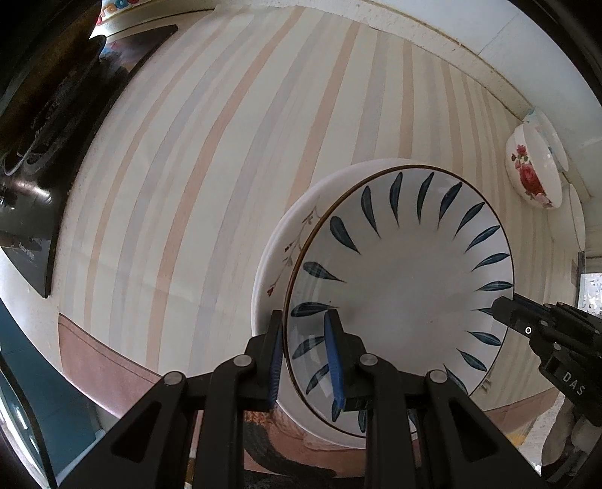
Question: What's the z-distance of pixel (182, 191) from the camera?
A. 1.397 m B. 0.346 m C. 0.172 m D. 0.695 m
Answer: C.

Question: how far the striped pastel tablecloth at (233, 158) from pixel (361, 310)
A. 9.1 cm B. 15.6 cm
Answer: B.

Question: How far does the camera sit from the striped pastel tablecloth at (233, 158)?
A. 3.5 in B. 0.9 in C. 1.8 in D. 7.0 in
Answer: D.

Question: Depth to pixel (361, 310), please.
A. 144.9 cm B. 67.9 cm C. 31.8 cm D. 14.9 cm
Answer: D.

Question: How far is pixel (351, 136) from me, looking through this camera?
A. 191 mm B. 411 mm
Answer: A.

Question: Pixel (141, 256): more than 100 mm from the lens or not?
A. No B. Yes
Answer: B.

